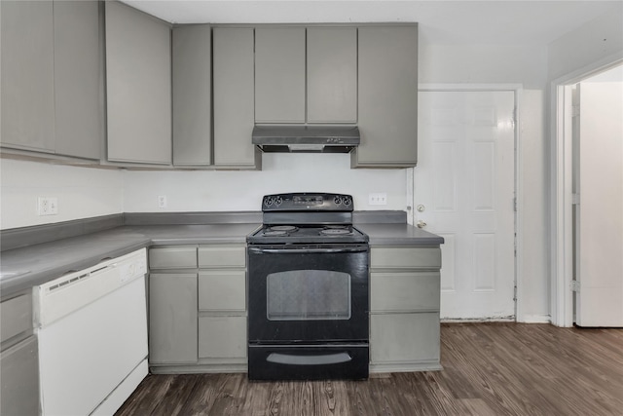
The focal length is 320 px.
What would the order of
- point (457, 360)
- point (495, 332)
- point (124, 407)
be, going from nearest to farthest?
point (124, 407), point (457, 360), point (495, 332)

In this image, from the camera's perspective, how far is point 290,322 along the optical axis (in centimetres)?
202

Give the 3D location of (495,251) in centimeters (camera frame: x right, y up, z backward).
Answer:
(163, -39, -285)

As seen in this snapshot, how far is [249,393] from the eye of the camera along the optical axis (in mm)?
1914

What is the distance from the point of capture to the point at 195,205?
8.92ft

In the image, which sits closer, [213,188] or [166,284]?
[166,284]

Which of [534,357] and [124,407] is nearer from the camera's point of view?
[124,407]

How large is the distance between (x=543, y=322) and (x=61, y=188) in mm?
3897

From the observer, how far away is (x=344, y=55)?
237cm

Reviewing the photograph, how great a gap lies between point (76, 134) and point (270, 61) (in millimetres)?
1331

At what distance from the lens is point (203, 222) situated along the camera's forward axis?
2703mm

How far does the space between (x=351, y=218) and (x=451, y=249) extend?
947mm

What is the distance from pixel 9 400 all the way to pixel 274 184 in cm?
197

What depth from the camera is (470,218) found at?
2.85 metres

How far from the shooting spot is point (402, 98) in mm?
2389

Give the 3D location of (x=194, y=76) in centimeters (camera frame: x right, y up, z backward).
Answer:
(-85, 96, -235)

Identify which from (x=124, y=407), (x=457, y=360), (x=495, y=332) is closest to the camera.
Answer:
(x=124, y=407)

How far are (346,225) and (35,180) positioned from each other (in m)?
2.06

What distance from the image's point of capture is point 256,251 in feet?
6.66

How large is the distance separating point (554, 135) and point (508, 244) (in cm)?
100

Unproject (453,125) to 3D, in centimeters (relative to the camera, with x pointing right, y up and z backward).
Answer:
(125, 73, -283)

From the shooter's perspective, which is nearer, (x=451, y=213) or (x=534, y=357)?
(x=534, y=357)

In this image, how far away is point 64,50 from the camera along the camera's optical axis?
1.69 meters
